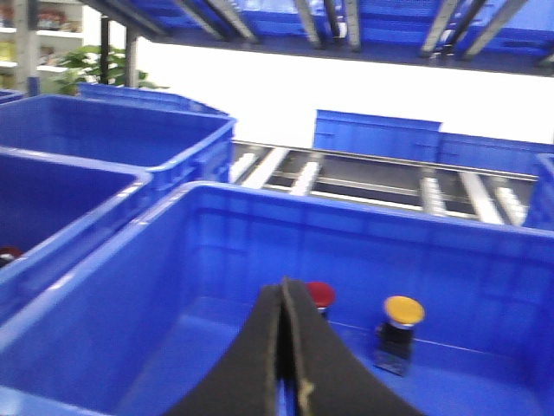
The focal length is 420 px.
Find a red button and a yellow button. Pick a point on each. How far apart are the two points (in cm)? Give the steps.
Red button: at (322, 292), depth ≈ 43.9 cm
Yellow button: at (402, 309), depth ≈ 41.8 cm
Offset in the image plane ≈ 7.8 cm
Depth offset = 43.9 - 41.8 = 2.1 cm
Straight-line distance = √(offset in the image plane² + depth offset²) = √(7.8² + 2.1²) = 8.1 cm
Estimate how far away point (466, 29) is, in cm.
112.6
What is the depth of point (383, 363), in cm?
44.0
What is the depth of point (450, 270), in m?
0.44
